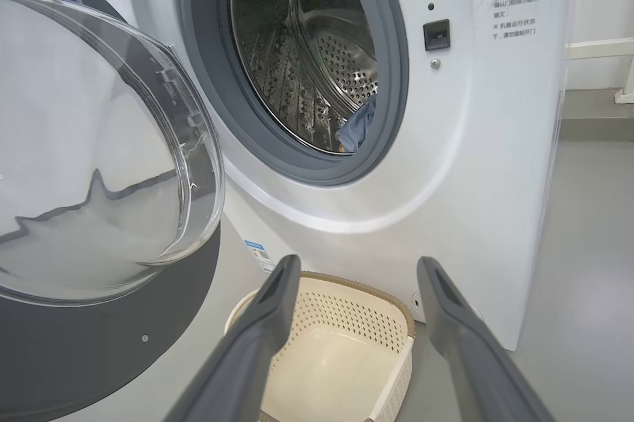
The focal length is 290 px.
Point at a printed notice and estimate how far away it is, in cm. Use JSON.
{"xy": [514, 23], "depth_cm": 20.4}
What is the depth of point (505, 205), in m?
0.292
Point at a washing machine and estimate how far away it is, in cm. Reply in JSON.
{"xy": [273, 76], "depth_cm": 57.8}
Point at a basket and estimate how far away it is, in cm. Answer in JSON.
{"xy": [340, 367], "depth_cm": 50.9}
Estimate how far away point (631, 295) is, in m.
0.469
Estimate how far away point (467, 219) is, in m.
0.326
